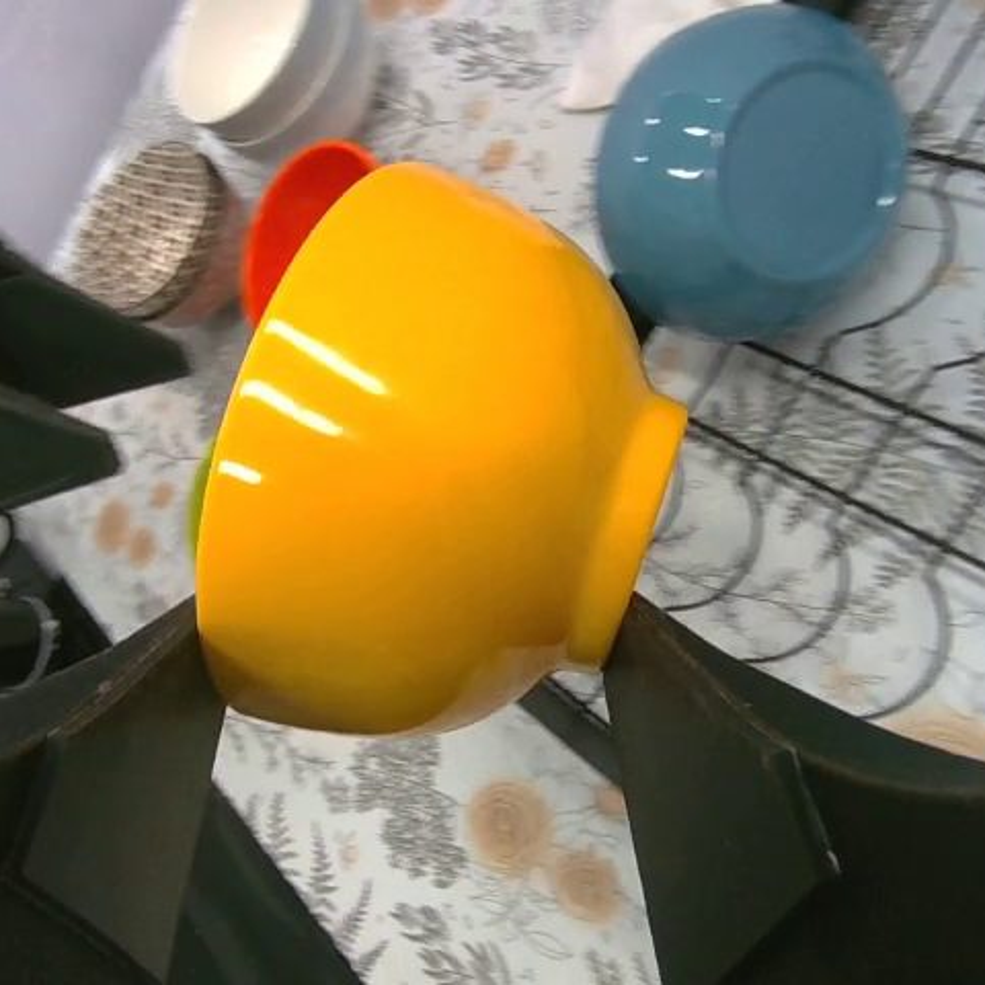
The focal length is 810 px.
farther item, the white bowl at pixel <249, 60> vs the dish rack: The white bowl.
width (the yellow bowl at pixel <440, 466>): 0.065 m.
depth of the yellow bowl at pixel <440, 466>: 0.111 m.
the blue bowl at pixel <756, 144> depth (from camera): 0.254 m.
